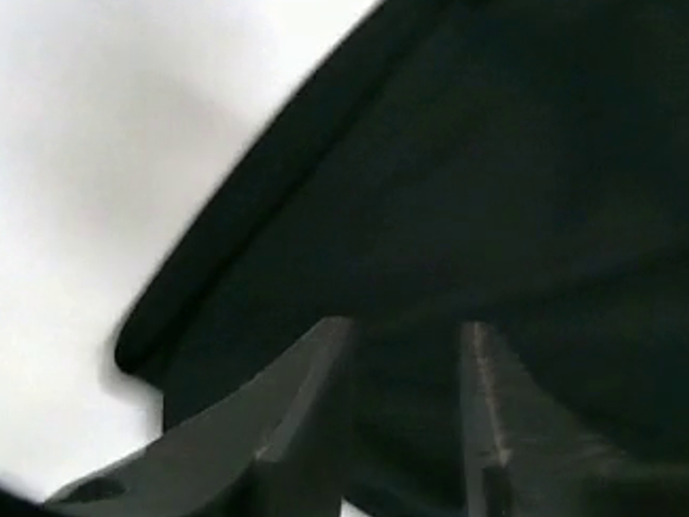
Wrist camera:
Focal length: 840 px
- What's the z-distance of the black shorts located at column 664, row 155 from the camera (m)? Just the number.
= 0.266
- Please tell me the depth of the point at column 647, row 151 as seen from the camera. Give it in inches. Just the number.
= 10.4
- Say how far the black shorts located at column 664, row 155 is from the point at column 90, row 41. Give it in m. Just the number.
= 0.180
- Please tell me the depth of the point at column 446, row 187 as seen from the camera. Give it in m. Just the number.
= 0.271
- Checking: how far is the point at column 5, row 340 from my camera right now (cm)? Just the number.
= 29.3
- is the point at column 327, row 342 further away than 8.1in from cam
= no
